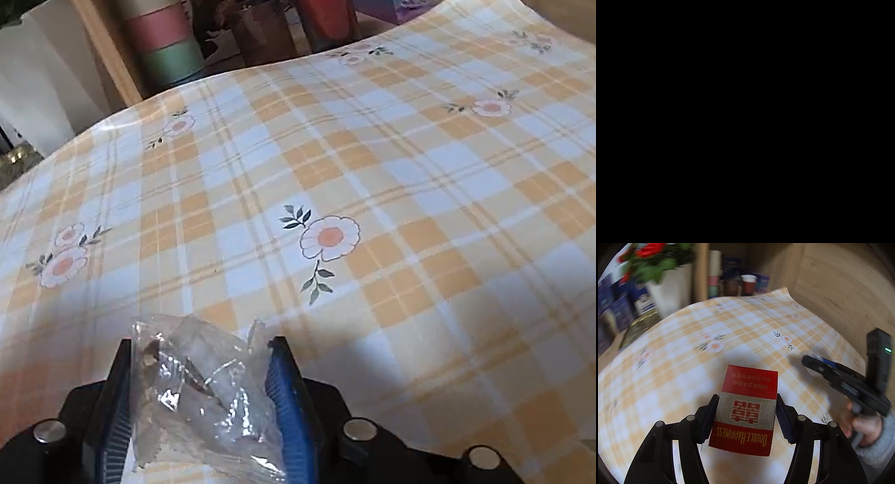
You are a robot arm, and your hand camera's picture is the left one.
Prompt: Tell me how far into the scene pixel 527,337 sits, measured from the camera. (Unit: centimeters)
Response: 14.7 cm, roughly.

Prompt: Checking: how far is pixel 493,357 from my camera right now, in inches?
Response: The depth is 5.7 in.

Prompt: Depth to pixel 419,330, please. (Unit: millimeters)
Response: Around 162 mm.

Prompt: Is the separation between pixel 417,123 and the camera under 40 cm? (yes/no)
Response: Yes

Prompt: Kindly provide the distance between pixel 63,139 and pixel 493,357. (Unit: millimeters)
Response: Roughly 461 mm in a straight line.

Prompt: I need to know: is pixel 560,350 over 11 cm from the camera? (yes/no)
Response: Yes

